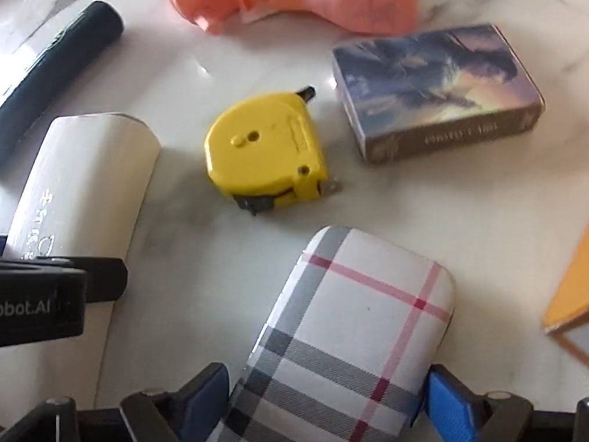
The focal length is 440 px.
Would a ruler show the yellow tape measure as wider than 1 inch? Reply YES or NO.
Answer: YES
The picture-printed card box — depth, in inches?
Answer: approximately 6.5 inches
